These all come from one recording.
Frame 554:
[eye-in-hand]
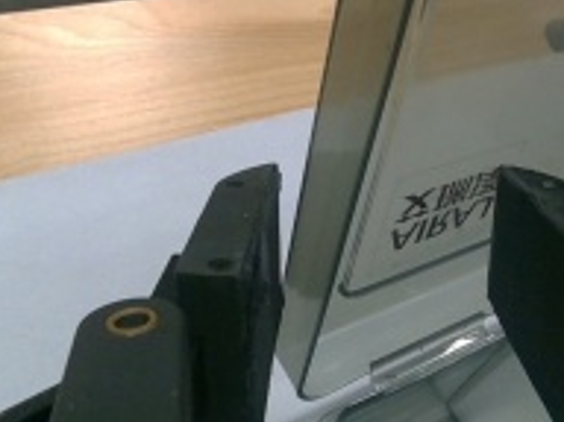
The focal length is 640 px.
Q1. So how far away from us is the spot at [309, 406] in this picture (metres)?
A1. Approximately 0.161 meters.

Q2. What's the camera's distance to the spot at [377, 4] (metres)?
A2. It's about 0.081 meters away.

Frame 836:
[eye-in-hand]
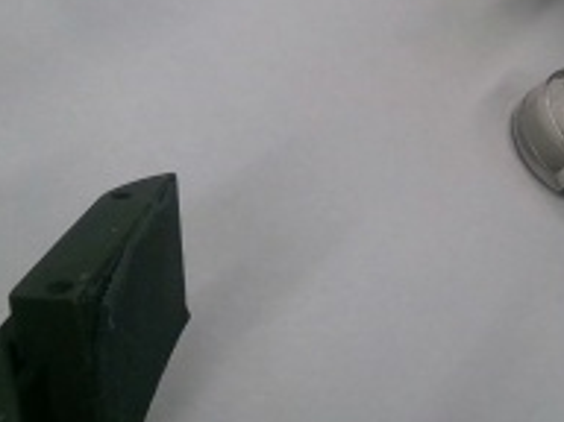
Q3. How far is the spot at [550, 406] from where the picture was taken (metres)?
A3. The camera is 0.167 meters from the spot at [550, 406].

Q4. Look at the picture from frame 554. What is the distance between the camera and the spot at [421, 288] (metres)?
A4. Roughly 0.123 meters.

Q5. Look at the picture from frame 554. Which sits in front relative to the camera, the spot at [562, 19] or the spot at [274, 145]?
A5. I'd say the spot at [562, 19].

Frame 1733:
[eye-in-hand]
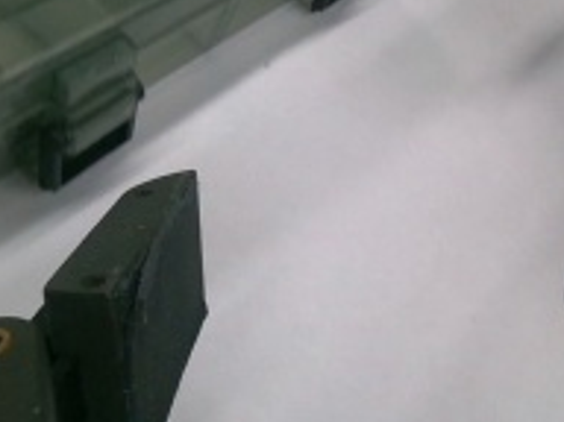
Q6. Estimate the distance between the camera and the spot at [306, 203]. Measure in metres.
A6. Estimated at 0.195 meters.

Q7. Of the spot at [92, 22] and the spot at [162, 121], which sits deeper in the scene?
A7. My answer is the spot at [162, 121].

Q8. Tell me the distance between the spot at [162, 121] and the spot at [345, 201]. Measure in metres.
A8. approx 0.060 meters

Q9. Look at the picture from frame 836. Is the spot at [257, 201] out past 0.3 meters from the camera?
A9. no

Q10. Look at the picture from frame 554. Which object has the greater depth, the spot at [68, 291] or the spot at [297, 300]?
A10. The spot at [68, 291].

